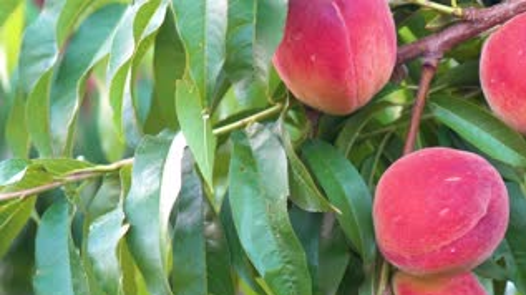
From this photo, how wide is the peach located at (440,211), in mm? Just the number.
74
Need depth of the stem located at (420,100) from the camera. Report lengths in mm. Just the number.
1125
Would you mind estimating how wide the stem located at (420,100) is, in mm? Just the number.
6
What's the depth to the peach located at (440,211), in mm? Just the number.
1072
